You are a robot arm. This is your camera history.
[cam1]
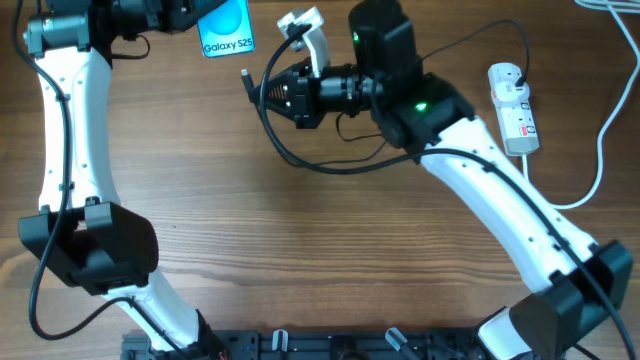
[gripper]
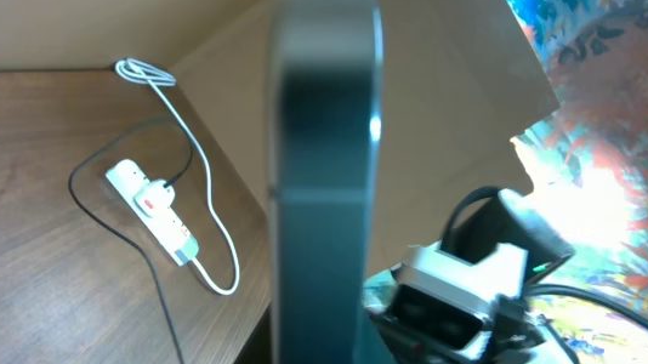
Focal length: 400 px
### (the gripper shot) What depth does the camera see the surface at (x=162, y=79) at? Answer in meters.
The surface at (x=162, y=79) lies at roughly 0.9 meters from the camera.

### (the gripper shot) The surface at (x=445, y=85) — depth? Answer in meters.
The surface at (x=445, y=85) sits 1.0 meters from the camera.

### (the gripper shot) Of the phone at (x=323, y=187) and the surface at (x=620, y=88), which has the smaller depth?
Of the phone at (x=323, y=187) and the surface at (x=620, y=88), the camera is closer to the phone at (x=323, y=187).

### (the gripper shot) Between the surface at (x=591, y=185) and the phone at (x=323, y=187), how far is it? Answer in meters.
distance from the phone at (x=323, y=187) to the surface at (x=591, y=185) is roughly 3.0 meters

